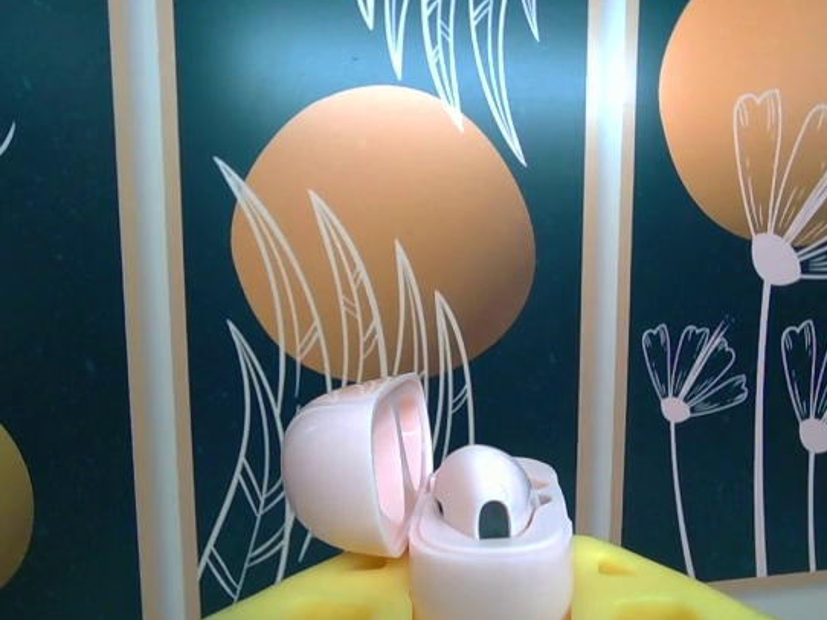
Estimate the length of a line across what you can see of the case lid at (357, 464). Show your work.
Actual size ≈ 2.2 cm
Endpoints: (357, 385), (357, 552)
Size in pixels = 552 - 385 = 167 px
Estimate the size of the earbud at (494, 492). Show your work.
Actual size ≈ 1.2 cm
Endpoints: (434, 492), (531, 492)
Size in pixels = 531 - 434 = 97 px
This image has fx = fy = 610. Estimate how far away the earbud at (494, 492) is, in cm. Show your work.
Depth = focal length × actual size / size in pixels = 610 × 1.2 / 97 = 7.5 cm
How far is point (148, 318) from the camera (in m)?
0.441
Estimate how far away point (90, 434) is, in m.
0.442
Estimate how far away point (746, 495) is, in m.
0.554
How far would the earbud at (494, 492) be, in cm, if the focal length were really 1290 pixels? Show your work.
Depth = focal length × actual size / size in pixels = 1290 × 1.2 / 97 = 16.0 cm
